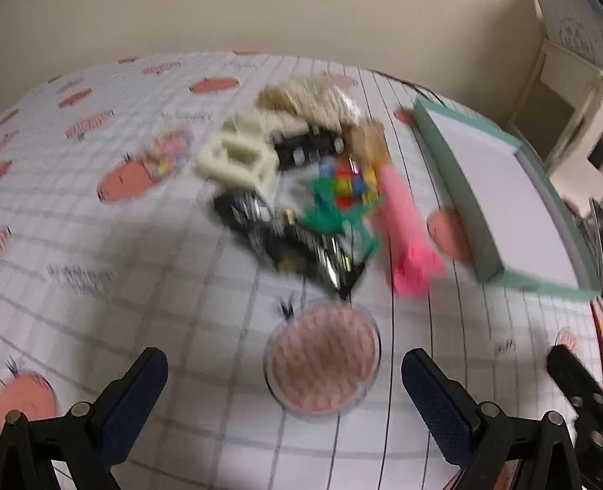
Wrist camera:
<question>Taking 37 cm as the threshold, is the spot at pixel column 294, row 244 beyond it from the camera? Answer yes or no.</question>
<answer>No.</answer>
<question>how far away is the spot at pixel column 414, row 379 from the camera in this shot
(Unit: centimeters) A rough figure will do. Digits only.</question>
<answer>9</answer>
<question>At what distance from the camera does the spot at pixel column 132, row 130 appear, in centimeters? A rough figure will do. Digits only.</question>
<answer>25</answer>
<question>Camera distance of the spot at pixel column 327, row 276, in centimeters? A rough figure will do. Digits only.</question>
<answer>15</answer>
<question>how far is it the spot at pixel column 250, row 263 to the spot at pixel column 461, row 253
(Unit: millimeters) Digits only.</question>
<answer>170</answer>
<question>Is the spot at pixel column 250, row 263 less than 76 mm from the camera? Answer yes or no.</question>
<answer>No.</answer>
